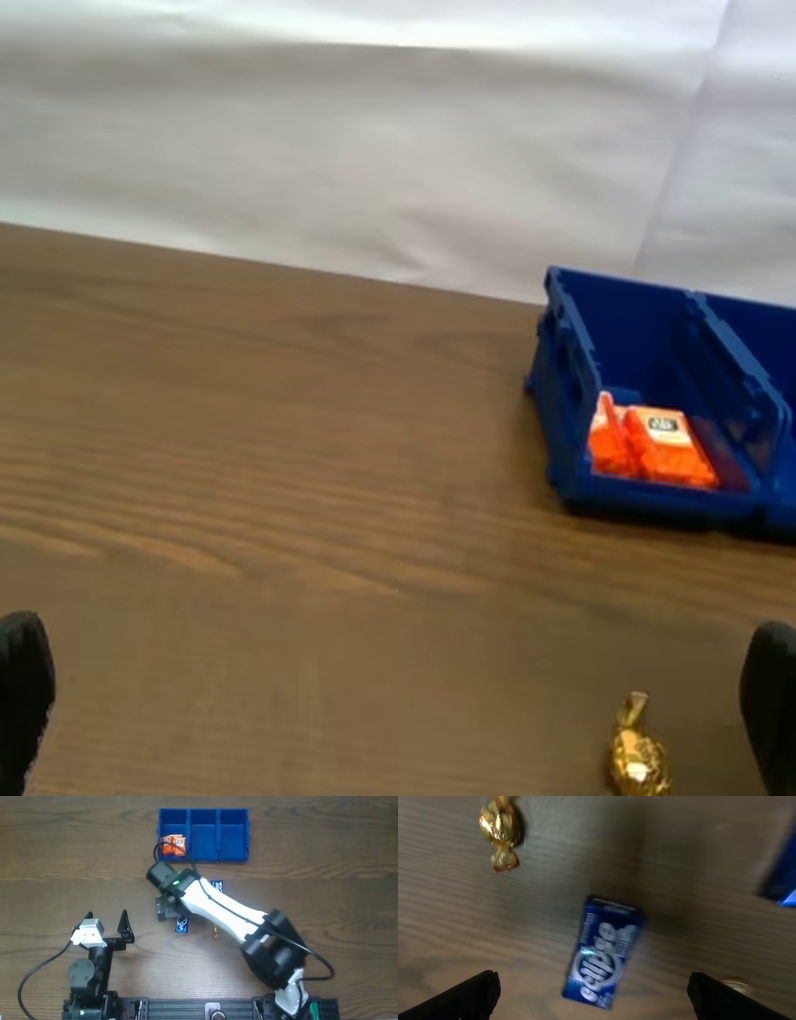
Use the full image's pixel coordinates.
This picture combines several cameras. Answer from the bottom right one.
(1) With depth held fixed, what translation aligns the gripper with the gold candy @ (500, 827)? Answer in meters.
Solution: left by 0.057 m and up by 0.060 m
(2) How far to the side of the end effector does the blue candy pack @ (603, 951) lie? Answer in meters.
Solution: right by 0.004 m
(3) Tell me whether the jaws would still fall short of the gold candy @ (500, 827) once pushed 0.1 m along their axis.
Solution: no
(4) how much further does the gripper need to advance to be level with the blue candy pack @ (603, 951)
Answer in meters.
Solution: roughly 0.039 m
